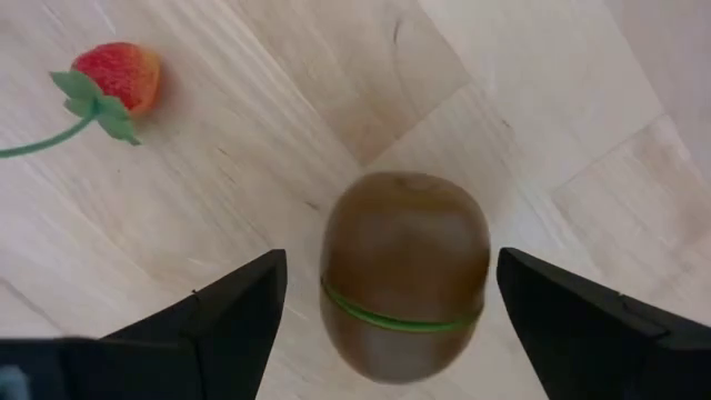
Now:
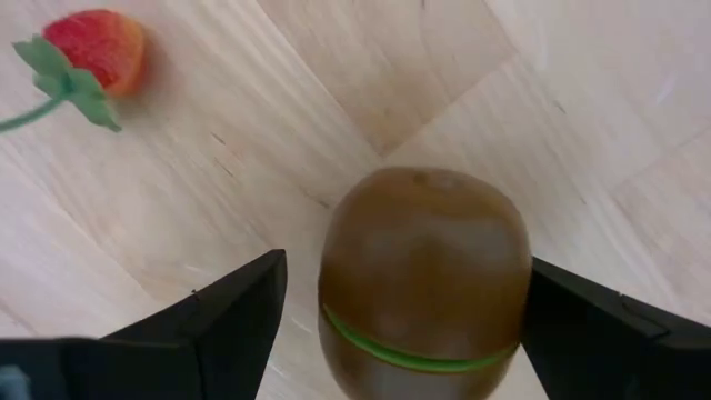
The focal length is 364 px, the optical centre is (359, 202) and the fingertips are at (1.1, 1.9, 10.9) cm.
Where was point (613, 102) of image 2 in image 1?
[549, 121]
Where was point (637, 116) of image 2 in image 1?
[568, 132]
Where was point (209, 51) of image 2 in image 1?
[217, 79]
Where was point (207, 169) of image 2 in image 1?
[212, 176]
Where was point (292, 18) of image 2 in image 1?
[288, 53]
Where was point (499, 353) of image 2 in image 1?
[467, 315]
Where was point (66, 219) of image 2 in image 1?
[84, 220]
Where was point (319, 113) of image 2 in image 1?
[309, 130]
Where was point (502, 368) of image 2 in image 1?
[470, 328]
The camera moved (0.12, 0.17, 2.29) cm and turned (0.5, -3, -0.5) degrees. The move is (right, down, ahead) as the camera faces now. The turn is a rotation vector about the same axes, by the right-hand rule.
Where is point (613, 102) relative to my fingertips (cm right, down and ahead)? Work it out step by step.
Match in image 1: (549, 121)
Lens distortion: small
Corrected for the turn = (549, 121) rotated by (-0.5, 3, 0.5) degrees = (574, 124)
Shift in x = 574 - 613 = -39 px
Pixels from centre = 574 - 359 = 215 px
Depth = (focal length * move right - pixels from centre * move ahead) / shift = (364 * 0.12 - 215 * 2.29) / (-39) = (43.68 - 492.35) / (-39) = -448.67 / (-39) = 11.5 cm
Right of the camera: about 8.2 cm
Down from the camera: about -3.2 cm
Offset = (right, down, depth) - fingertips = (8.2, -3.2, 11.5) - (1.1, 1.9, 10.9) = (7.1, -5.1, 0.6) cm
Would the fingertips close on that exact spot? no
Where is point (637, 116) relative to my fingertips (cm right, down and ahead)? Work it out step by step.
Match in image 1: (568, 132)
Lens distortion: small
Corrected for the turn = (568, 132) rotated by (-0.5, 3, 0.5) degrees = (594, 135)
Shift in x = 594 - 637 = -43 px
Pixels from centre = 594 - 359 = 235 px
Depth = (focal length * move right - pixels from centre * move ahead) / shift = (364 * 0.12 - 235 * 2.29) / (-43) = (43.68 - 538.15) / (-43) = -494.47 / (-43) = 11.5 cm
Right of the camera = (x - centre x) * depth / focal length = (637 - 359) * 11.5 / 364 = 8.8 cm
Down from the camera = (y - centre y) * depth / focal length = (116 - 202) * 11.5 / 364 = -2.7 cm
Offset = (right, down, depth) - fingertips = (8.8, -2.7, 11.5) - (1.1, 1.9, 10.9) = (7.7, -4.6, 0.6) cm
Would the fingertips close on that exact spot? no
